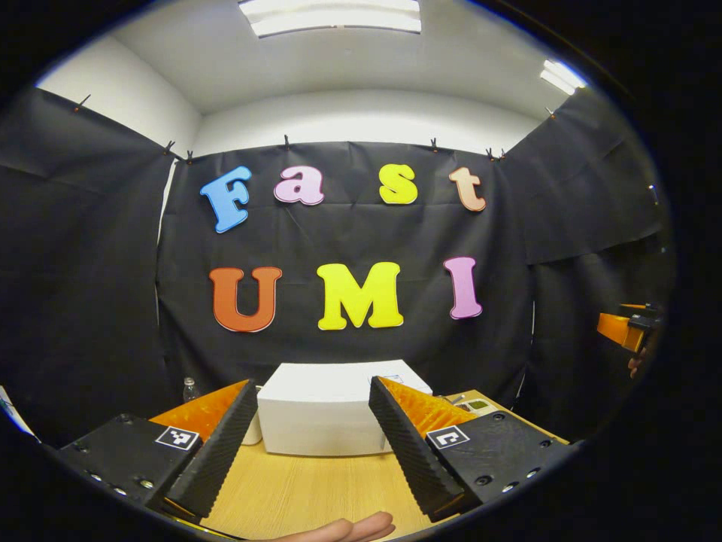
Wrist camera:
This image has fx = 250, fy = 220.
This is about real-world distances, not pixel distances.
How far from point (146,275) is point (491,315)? They're about 141 cm apart.
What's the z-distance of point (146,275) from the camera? It's about 65 cm away.
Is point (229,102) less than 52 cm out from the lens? no
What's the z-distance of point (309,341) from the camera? Around 82 cm.
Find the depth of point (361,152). Roughly 100 cm from the viewpoint.
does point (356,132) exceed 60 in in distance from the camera no
